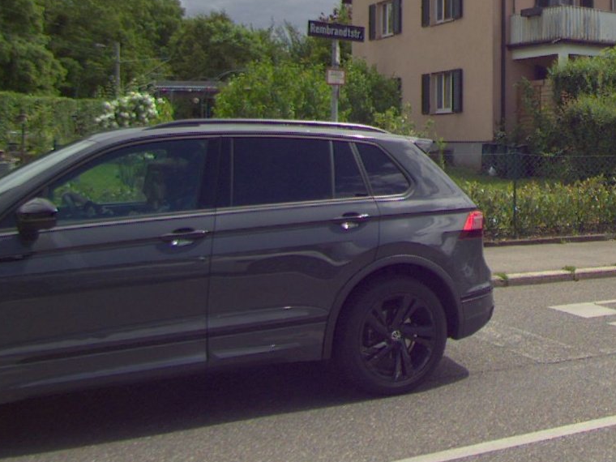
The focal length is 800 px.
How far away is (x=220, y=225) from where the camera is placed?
15.2 feet

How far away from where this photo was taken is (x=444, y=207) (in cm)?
514

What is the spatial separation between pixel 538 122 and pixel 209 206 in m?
17.4

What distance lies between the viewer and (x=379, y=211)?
4947mm

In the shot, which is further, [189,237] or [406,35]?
[406,35]

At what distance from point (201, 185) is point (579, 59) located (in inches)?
651

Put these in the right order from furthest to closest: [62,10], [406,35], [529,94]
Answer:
1. [62,10]
2. [406,35]
3. [529,94]

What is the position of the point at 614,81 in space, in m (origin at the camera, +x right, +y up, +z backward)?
(7.70, 3.59, -19.04)

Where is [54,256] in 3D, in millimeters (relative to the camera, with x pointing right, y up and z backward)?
(-1237, -107, -4516)

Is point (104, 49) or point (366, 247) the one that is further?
point (104, 49)

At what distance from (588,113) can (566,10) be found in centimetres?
447

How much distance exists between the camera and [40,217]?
14.5 ft

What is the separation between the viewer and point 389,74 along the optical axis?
2392 centimetres

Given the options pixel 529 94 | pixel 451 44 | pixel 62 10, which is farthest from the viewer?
pixel 62 10

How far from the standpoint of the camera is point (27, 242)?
448cm

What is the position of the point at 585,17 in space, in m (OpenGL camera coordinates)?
(7.67, 5.72, -21.01)

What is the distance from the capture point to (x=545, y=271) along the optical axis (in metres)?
9.41

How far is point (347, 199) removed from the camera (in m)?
4.89

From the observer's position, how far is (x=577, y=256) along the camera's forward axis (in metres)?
9.99

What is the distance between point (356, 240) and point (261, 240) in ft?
1.92

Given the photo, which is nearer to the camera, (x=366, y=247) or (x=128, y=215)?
(x=128, y=215)

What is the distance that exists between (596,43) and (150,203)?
19.1 m

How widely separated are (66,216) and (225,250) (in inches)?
32.0
